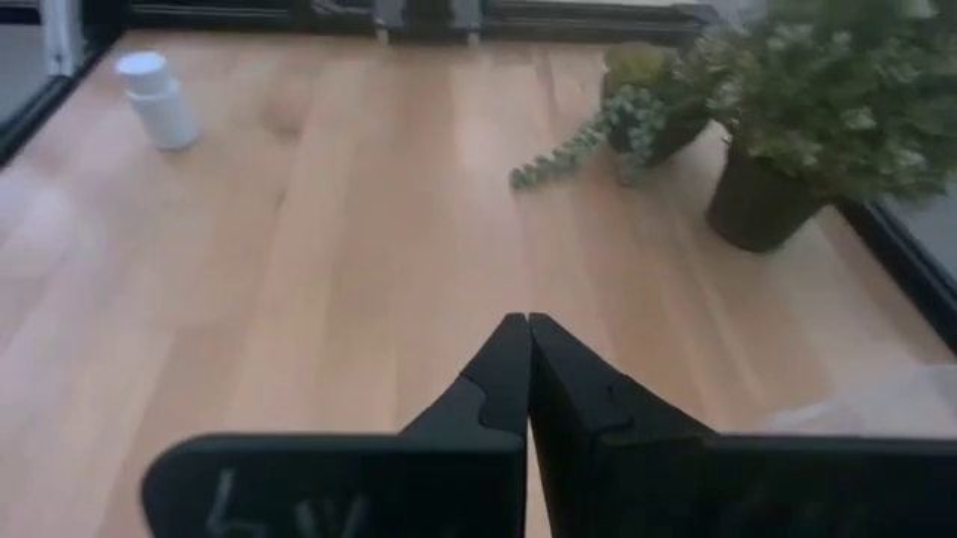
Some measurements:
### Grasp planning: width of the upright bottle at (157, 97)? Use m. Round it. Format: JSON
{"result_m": 0.04}

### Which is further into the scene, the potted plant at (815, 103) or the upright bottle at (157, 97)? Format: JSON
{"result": "upright bottle"}

